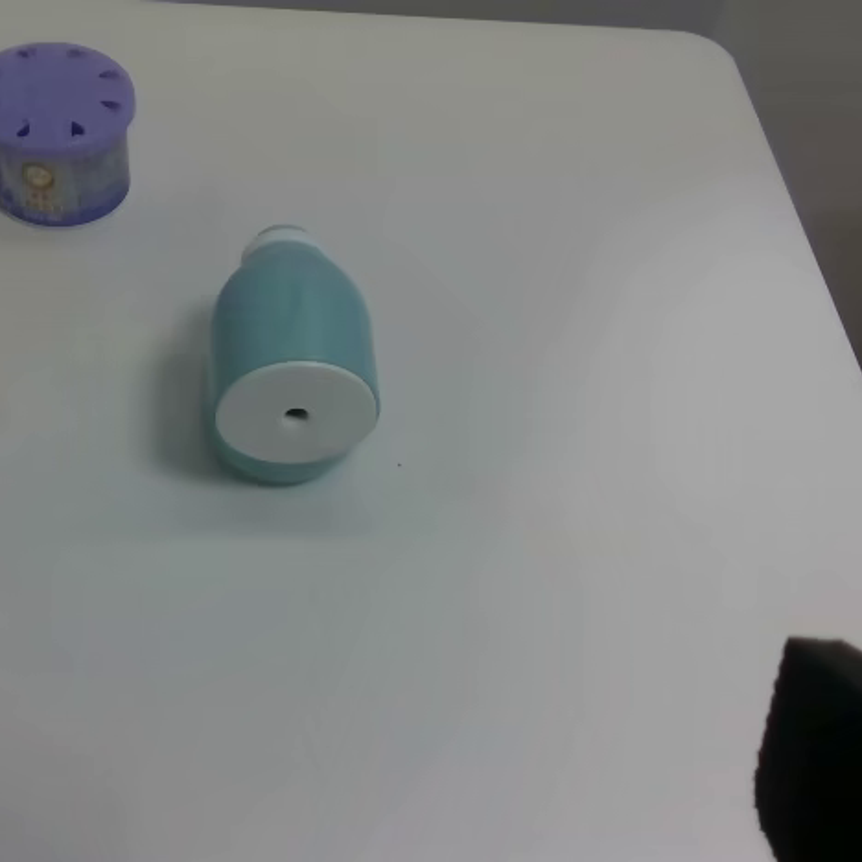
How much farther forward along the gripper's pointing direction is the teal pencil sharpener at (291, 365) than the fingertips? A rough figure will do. I'd say 26 centimeters.
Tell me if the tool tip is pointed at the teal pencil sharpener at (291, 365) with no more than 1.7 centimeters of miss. no
